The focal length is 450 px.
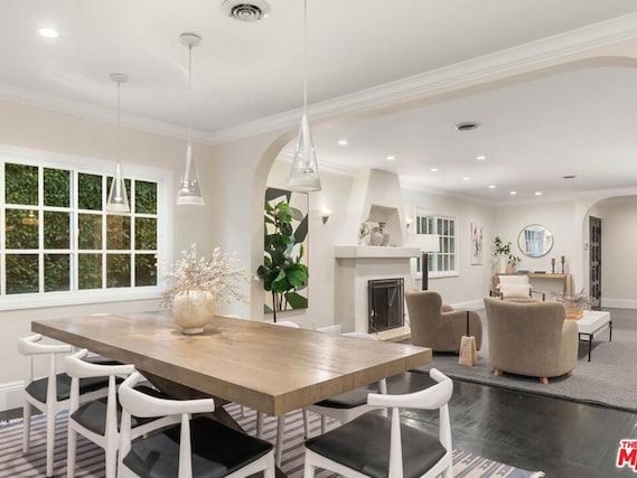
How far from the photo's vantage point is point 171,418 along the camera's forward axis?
87.0 inches

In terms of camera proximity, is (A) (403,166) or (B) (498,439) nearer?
(B) (498,439)

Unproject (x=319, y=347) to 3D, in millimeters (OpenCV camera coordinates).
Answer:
(5, 533, 2231)

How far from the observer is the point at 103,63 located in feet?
10.2

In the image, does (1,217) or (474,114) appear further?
(474,114)

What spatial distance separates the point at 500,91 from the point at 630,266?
904 cm

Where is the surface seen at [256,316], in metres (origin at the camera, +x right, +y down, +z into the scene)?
(-0.61, 0.77, 4.52)

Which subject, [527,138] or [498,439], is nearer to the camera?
[498,439]

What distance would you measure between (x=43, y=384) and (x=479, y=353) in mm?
4838

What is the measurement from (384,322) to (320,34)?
16.7 ft

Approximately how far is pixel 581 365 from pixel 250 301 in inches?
149

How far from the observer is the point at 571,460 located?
2.83 meters

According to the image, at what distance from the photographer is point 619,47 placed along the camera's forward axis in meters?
2.54

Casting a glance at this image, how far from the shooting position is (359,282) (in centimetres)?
659

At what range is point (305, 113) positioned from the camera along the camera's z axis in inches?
89.5

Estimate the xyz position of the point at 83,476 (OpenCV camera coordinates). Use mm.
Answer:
(-1325, 1337, 2543)

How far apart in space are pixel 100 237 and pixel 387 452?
3.51m

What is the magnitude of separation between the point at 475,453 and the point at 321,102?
289 centimetres

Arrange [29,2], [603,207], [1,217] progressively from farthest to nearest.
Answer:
[603,207] → [1,217] → [29,2]

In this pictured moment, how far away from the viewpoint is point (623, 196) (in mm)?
9398

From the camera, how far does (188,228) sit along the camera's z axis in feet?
15.7

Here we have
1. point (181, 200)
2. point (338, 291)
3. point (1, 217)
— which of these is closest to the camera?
point (181, 200)

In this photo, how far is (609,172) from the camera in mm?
7361
